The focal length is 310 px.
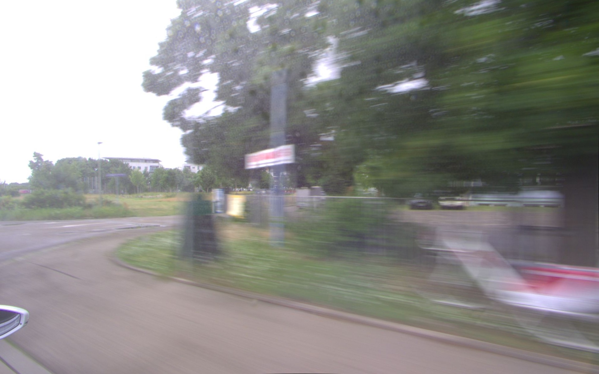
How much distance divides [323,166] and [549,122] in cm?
792

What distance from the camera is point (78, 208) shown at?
2134cm

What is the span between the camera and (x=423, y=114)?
484 centimetres

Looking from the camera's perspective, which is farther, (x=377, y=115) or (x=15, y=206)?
(x=15, y=206)

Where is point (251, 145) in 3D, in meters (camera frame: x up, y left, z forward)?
(1.45, 1.54, 9.80)

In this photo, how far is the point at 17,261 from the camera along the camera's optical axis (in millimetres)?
6726

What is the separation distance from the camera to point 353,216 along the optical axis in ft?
21.0

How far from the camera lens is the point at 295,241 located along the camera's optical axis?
6.10 meters

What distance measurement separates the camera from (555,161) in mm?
3459

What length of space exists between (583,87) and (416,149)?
192cm

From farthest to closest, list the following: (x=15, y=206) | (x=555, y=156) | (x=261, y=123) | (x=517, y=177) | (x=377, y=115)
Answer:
(x=15, y=206), (x=261, y=123), (x=377, y=115), (x=555, y=156), (x=517, y=177)

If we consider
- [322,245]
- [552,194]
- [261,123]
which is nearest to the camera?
[552,194]

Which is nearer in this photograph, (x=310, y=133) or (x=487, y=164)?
(x=487, y=164)

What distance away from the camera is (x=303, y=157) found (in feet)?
31.9

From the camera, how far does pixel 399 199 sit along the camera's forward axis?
5.08 meters

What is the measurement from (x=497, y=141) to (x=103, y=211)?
24470 millimetres

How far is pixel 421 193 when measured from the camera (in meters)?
3.97

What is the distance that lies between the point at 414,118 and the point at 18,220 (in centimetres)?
2313

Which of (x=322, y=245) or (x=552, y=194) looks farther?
(x=322, y=245)

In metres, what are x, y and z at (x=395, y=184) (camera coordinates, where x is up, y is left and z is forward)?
(0.11, -1.46, 4.68)

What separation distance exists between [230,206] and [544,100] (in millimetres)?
10985

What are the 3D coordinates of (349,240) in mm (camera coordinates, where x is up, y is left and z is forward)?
(-914, -973, 6045)

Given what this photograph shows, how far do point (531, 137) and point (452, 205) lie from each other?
128cm
